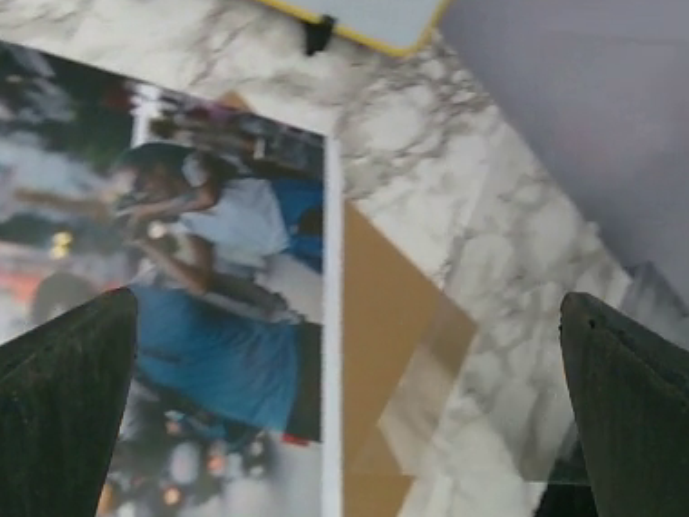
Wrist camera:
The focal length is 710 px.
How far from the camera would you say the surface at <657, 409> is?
~98 millimetres

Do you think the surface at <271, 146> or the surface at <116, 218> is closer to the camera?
The surface at <116, 218>

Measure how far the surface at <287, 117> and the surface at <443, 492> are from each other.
~336 millimetres

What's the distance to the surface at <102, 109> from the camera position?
~500 millimetres

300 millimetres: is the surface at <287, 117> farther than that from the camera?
Yes

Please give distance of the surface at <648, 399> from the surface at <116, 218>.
~435 millimetres

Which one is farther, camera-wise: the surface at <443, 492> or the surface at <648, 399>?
The surface at <443, 492>

